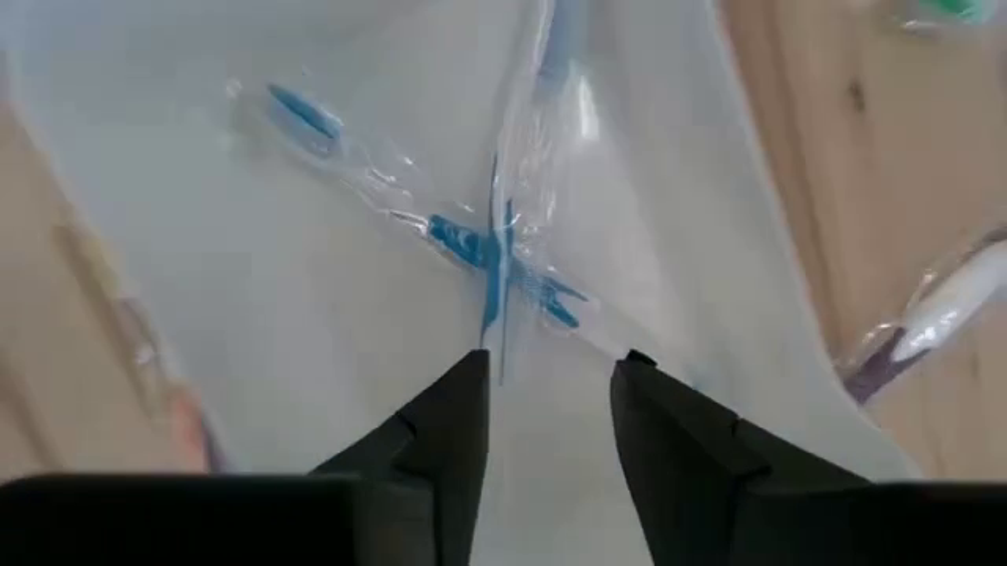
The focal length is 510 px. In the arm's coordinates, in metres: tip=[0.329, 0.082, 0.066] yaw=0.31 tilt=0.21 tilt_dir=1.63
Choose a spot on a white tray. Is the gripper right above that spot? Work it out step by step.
White tray: at (315, 363)
Where the gripper would land: (524, 308)
Offset right in the picture ≈ -0.073 m
Offset up in the picture ≈ -0.020 m
Picture right, in the arm's axes = (cos(yaw), sin(yaw)) = (cos(0.31), sin(0.31)) = (0.952, 0.305)
Picture up, in the arm's axes = (-sin(yaw), cos(yaw)) = (-0.305, 0.952)
Move = offset right × picture right + offset up × picture up = -0.073 × (0.952, 0.305) + (-0.020) × (-0.305, 0.952) = (-0.063, -0.041) m
Target = tip + move = (0.329, 0.082) + (-0.063, -0.041) = (0.266, 0.041) m
Distance to move = √((-0.063)² + (-0.041)²) = 0.075 m
Lined up (within 0.02 m)? 0.075 ≥ 0.02, so no
